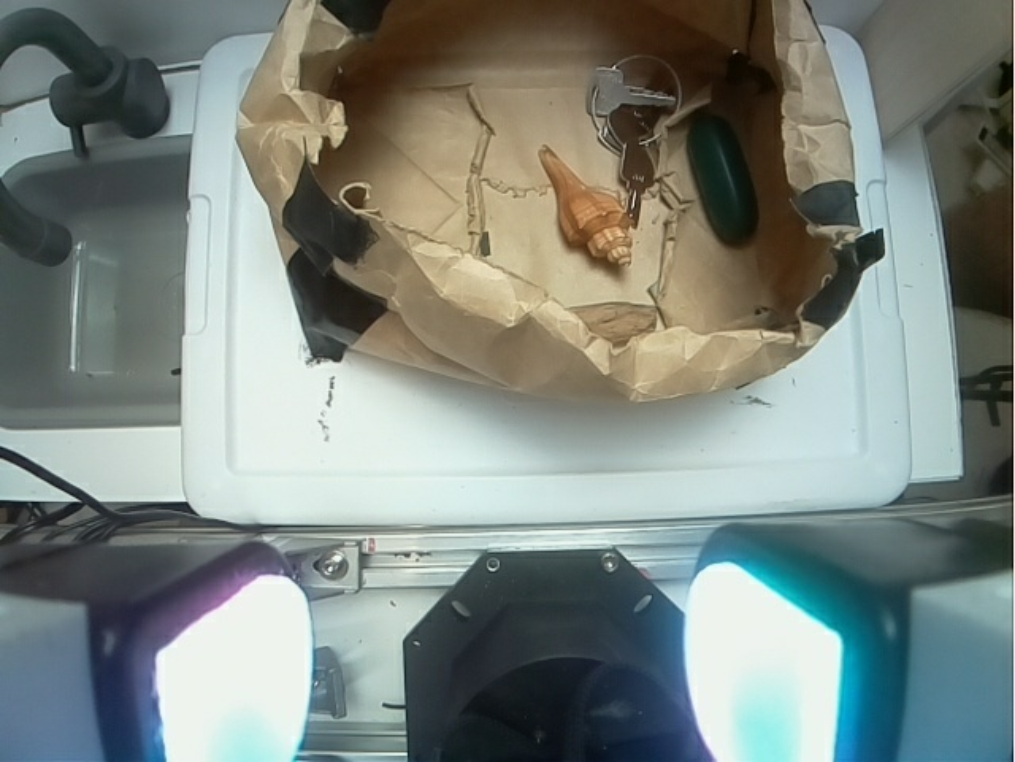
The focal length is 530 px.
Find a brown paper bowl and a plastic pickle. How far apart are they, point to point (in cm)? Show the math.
Brown paper bowl: at (478, 304), depth ~ 17.5 cm
Plastic pickle: at (723, 178), depth ~ 27.7 cm
Gap across the image ~ 15.8 cm
Depth gap = 27.7 - 17.5 = 10.2 cm
Straight-line distance = sqrt(gap across the image**2 + depth gap**2) = sqrt(15.8**2 + 10.2**2) = 18.8 cm
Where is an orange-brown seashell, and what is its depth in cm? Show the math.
Pixel: (586, 208)
Edge pixels: (563, 236), (599, 187)
Size in pixels = sqrt((599 - 563)**2 + (236 - 187)**2) = 61 px
Physical size ~ 3.1 cm
Depth = focal length * physical size / size in pixels = 530 * 3.1 / 61 = 26.9 cm
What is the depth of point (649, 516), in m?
0.283
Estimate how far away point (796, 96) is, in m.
0.192
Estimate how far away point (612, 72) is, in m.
0.286
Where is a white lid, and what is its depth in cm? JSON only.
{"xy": [524, 461], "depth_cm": 28.7}
